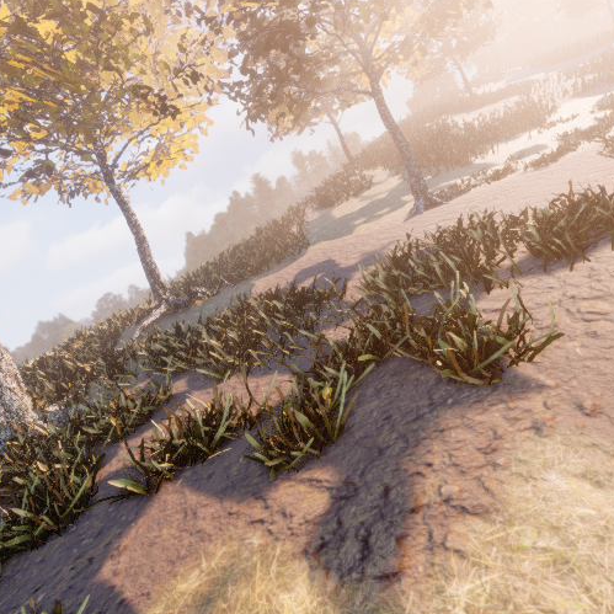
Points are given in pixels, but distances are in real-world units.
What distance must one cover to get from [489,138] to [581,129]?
6.97 m

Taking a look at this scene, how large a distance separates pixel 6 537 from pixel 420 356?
8.61 m

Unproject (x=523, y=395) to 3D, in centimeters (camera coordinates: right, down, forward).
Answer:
(311, 126, 573)

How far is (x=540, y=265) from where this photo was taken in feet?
29.8

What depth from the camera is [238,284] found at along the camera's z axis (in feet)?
71.7

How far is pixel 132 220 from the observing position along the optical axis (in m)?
21.7

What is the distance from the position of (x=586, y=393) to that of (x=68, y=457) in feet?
34.4

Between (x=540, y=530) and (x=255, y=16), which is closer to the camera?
(x=540, y=530)

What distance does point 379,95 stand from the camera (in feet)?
65.2

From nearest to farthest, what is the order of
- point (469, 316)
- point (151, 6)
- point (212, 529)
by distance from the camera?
point (212, 529) < point (469, 316) < point (151, 6)

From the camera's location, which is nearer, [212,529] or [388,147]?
[212,529]

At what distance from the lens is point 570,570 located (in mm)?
3630

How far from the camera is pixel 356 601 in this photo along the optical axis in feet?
13.3

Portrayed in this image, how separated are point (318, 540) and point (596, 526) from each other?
2.90m

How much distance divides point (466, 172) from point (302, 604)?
2384 centimetres

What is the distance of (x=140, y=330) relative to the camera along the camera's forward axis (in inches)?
781

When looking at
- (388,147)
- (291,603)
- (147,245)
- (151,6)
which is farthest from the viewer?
(388,147)

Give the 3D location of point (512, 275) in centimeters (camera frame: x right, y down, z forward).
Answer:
(452, -72, 866)

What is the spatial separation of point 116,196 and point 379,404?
66.7 feet

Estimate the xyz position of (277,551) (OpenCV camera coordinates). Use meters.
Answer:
(-0.36, 2.99, 4.98)

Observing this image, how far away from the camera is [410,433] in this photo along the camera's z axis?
19.4ft

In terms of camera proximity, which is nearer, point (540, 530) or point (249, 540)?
point (540, 530)

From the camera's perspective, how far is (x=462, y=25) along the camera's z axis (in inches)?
1324
